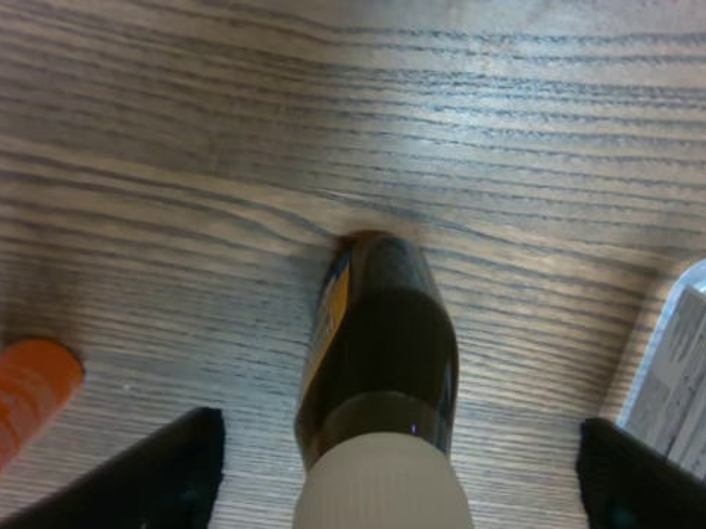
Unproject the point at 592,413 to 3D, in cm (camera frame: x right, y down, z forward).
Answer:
(9.9, 6.2, 18.9)

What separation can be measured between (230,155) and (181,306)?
57mm

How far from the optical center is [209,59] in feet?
0.48

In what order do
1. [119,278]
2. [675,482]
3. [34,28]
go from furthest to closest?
[119,278] > [34,28] > [675,482]

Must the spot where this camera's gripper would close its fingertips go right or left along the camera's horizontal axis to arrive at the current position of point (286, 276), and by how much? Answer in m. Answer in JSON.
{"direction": "left", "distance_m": 0.031}

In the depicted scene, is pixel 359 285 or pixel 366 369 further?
pixel 359 285

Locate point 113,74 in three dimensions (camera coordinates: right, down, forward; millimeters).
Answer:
(-71, -57, 149)

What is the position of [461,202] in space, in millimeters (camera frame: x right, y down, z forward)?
(37, -21, 160)

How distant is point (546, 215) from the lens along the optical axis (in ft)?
0.53

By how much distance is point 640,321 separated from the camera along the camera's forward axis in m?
0.17

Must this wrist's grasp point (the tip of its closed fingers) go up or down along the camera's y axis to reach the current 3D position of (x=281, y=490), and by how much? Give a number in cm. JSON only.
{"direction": "down", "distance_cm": 6.0}

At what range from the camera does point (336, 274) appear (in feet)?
0.51

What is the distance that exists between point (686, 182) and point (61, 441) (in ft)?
0.83

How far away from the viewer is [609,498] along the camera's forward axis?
3.07 inches

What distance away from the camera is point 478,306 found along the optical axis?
0.17 meters

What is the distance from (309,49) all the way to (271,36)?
12 millimetres

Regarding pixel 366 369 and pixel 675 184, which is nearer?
pixel 366 369

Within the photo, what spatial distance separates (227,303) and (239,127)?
0.06m

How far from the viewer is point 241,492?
203 millimetres

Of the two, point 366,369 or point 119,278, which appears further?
point 119,278

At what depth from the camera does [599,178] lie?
0.513 feet

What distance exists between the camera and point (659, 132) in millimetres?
151

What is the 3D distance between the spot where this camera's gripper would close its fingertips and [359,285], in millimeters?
42

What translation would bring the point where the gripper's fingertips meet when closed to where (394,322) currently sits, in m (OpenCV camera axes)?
(0.001, -0.021, 0.012)

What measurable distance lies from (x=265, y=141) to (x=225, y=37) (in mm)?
32

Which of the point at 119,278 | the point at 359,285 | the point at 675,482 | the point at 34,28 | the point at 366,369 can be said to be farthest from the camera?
the point at 119,278
